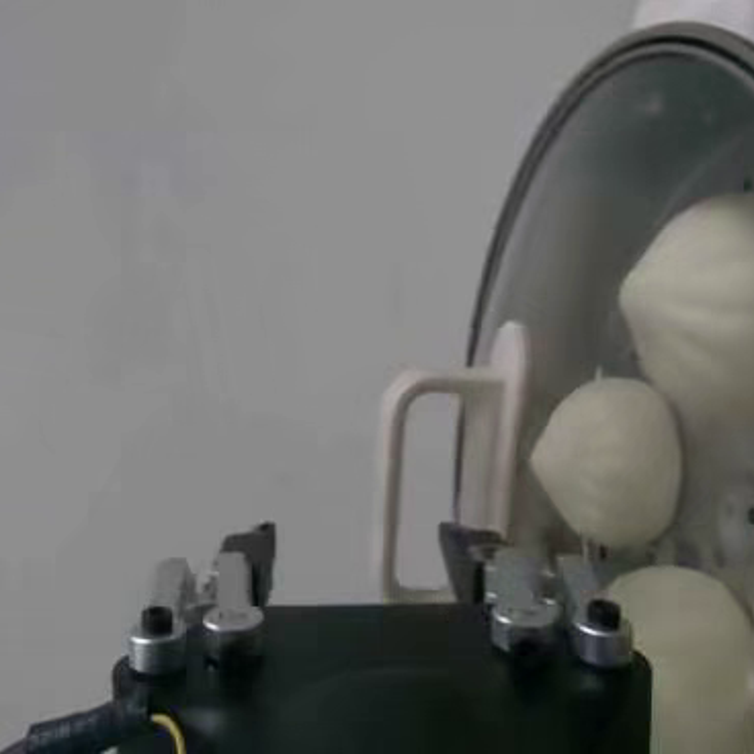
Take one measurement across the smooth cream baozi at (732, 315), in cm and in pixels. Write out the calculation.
True size ≈ 7.4 cm
Endpoints: (732, 195), (732, 419)
Size in pixels = 419 − 195 = 224 px
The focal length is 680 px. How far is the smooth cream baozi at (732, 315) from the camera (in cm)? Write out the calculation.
Depth = focal length × true size / size in pixels = 680 × 7.4 / 224 = 22.5 cm
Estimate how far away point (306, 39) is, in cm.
51.8
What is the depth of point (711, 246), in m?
0.21
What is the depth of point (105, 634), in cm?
56.1
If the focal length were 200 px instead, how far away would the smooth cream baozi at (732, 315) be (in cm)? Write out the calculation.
Depth = focal length × true size / size in pixels = 200 × 7.4 / 224 = 6.6 cm
